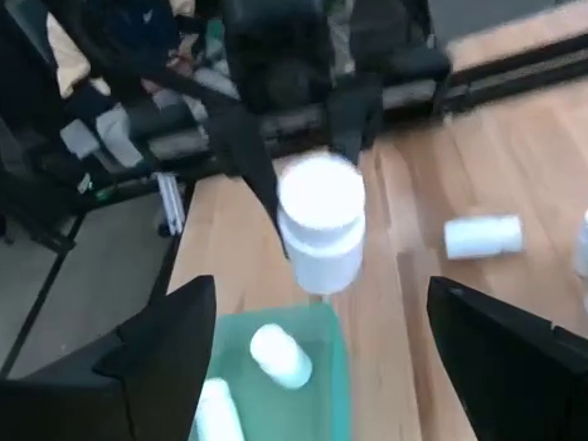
Input: What's the z-distance of the point at (4, 329) from the camera?
a. 2.018 metres b. 3.813 metres c. 1.068 metres
Output: a.
Input: The point at (3, 323) or the point at (190, 173): which one is farther away from the camera?
a. the point at (3, 323) b. the point at (190, 173)
Output: a.
Input: how far is it the point at (190, 173) to the point at (223, 218)
a. 0.092 metres b. 0.136 metres
Output: b.
Input: Camera distance of the point at (460, 203)?
a. 0.483 metres b. 0.934 metres
Output: a.
Input: What's the depth of the point at (223, 320) in this frame?
a. 0.420 metres b. 0.115 metres c. 0.060 metres d. 0.219 metres
Output: a.
Input: Quick check: how far is the point at (3, 323) from the point at (270, 175)?
a. 2.424 metres b. 1.230 metres
Output: a.
Input: The point at (270, 175): less than 0.5 metres from camera?
a. No b. Yes
Output: b.
